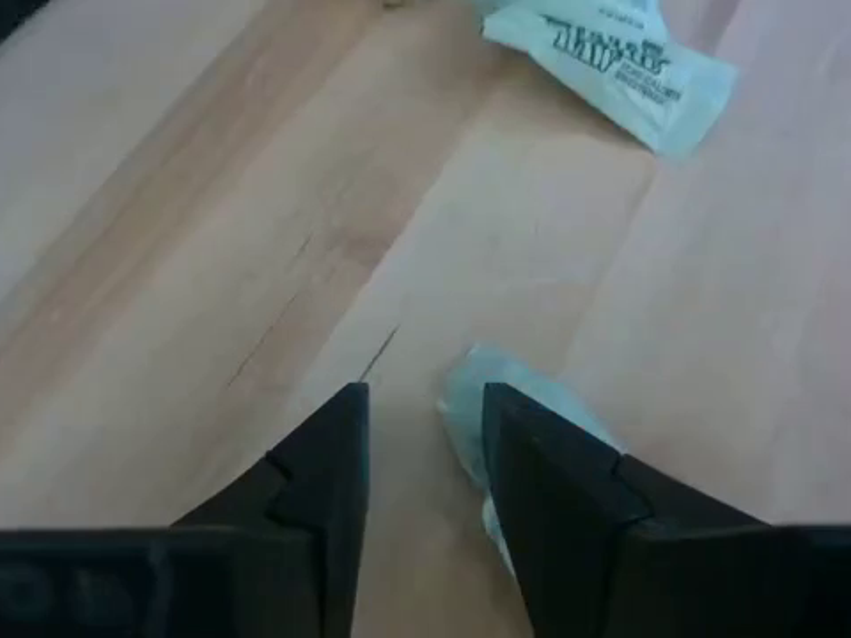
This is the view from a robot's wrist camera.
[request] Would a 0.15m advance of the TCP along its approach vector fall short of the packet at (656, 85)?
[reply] No.
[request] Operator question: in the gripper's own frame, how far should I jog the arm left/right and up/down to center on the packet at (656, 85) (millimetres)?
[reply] Right by 57mm and up by 59mm.
